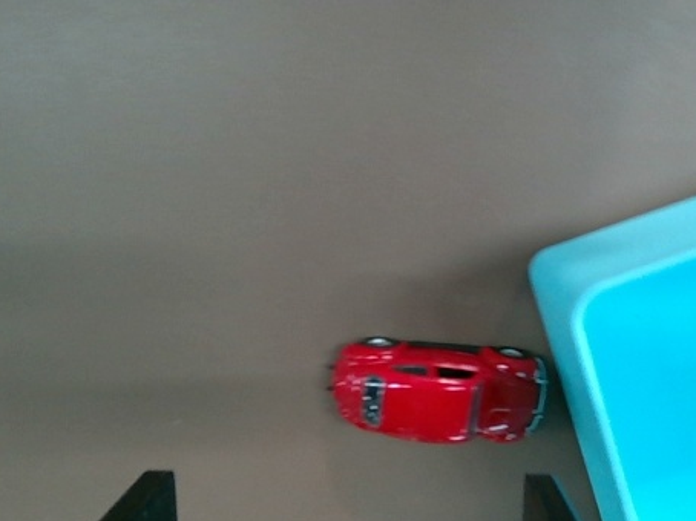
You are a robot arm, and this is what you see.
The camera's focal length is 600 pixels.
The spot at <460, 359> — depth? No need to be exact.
29 cm.

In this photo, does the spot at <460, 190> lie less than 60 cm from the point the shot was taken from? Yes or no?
Yes.

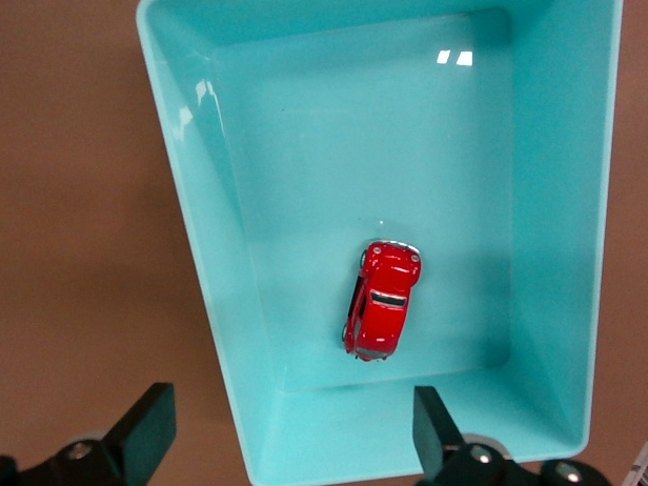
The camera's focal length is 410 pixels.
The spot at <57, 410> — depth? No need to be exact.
39 cm.

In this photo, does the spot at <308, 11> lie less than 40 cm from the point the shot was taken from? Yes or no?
Yes.

